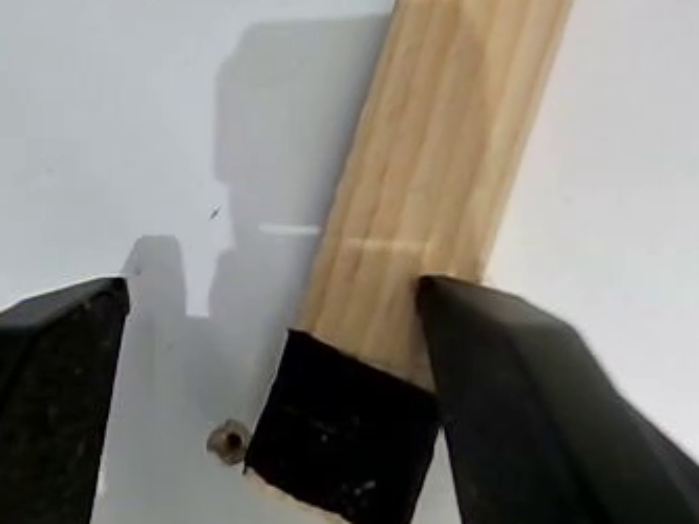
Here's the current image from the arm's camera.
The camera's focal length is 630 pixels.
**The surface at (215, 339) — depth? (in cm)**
Roughly 11.2 centimeters from the viewpoint.

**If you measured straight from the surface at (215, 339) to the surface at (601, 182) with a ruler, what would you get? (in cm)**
They're about 6.8 centimeters apart.

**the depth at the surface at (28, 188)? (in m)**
I'd estimate 0.125 meters.

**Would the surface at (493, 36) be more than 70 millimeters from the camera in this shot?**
yes

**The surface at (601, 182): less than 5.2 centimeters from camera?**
no

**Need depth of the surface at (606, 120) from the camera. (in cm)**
It's 10.0 centimeters away.

